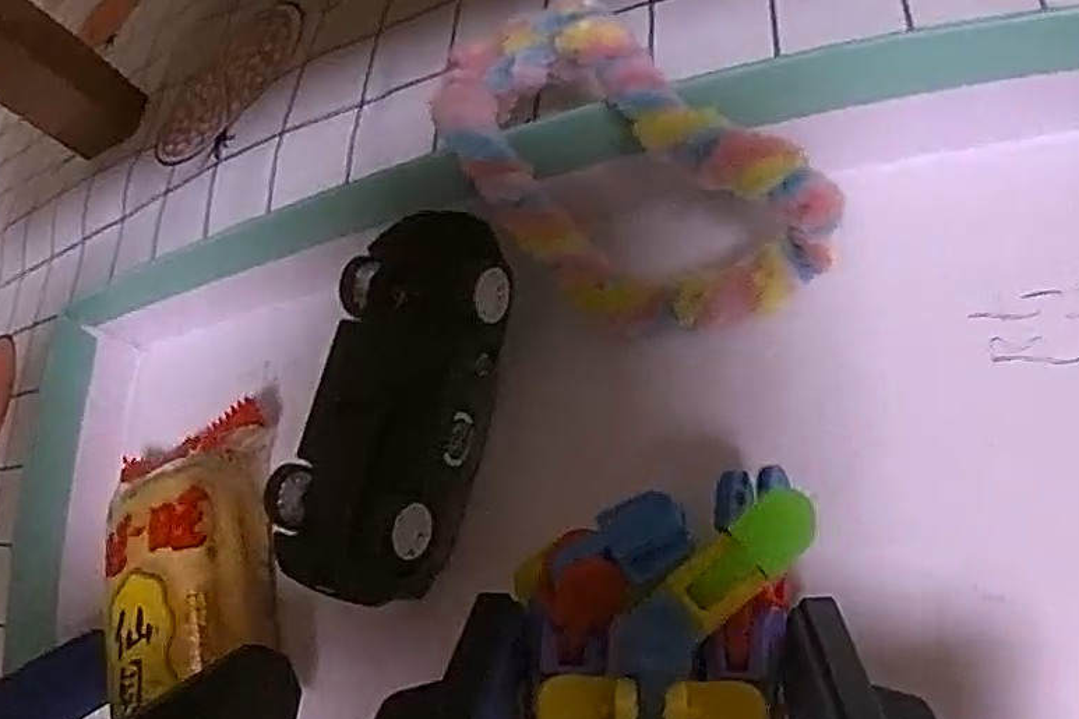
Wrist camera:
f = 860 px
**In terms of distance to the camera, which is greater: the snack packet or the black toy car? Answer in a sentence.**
Between the snack packet and the black toy car, the more distant from the lens is the snack packet.

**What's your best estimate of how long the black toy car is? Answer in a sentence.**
At its longest, the black toy car measures roughly 72 millimetres.

